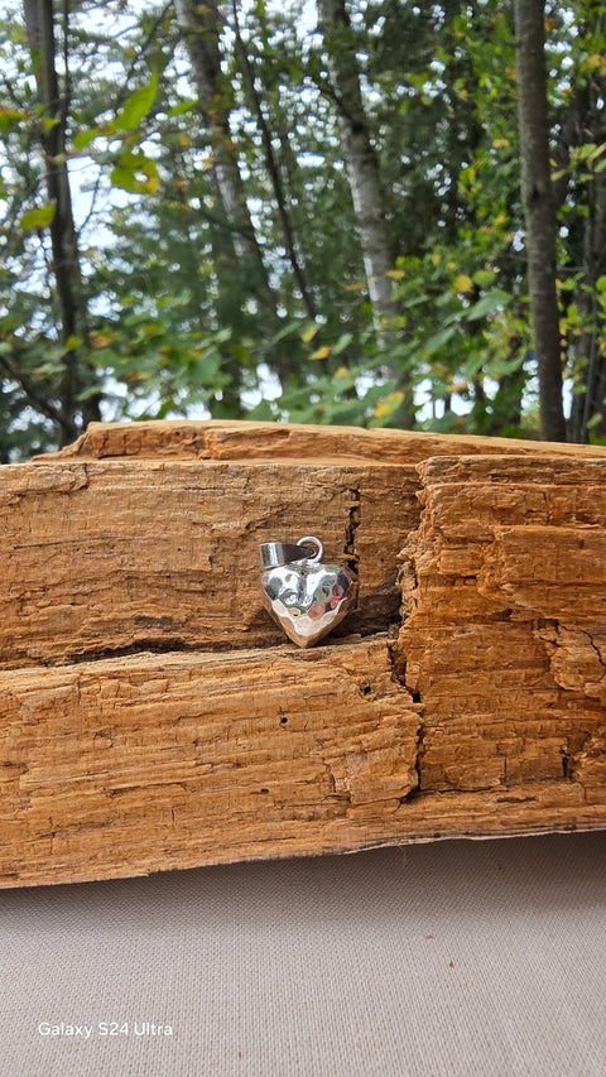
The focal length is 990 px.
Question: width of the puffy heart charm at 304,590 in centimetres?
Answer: 2.3

